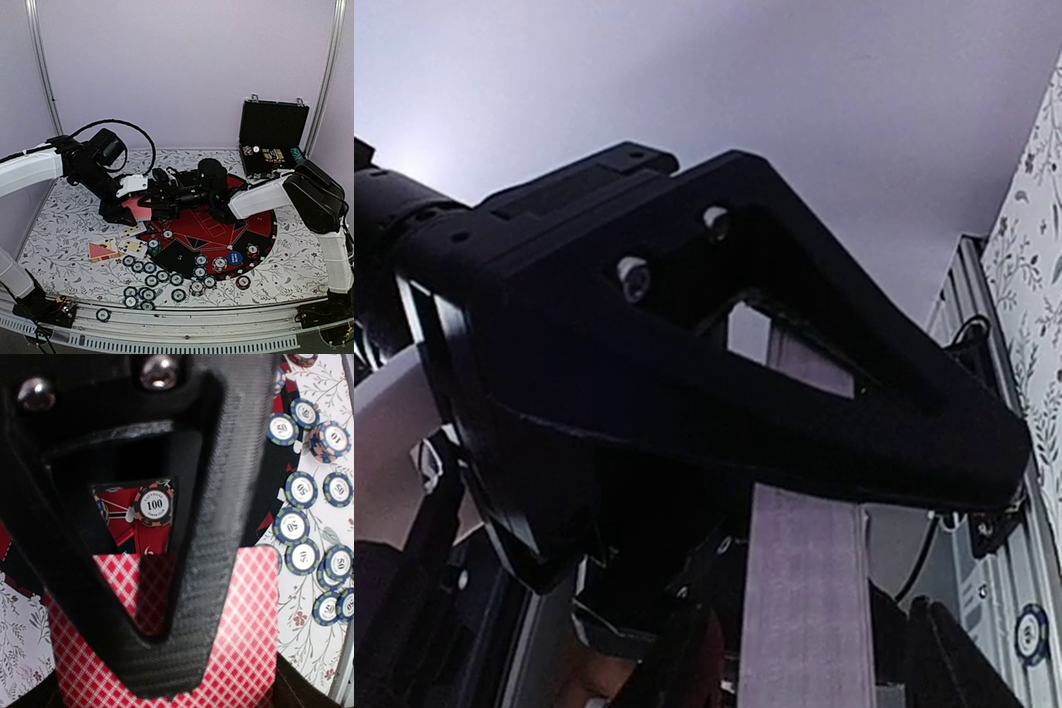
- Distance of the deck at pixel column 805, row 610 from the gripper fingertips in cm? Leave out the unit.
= 3.0
